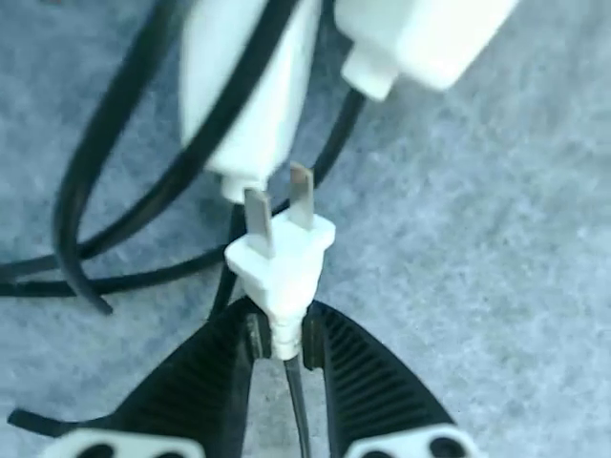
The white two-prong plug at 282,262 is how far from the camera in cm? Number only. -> 10.2
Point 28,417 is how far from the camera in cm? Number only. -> 14.4
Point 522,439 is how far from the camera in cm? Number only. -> 15.0
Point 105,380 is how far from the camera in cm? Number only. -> 14.1
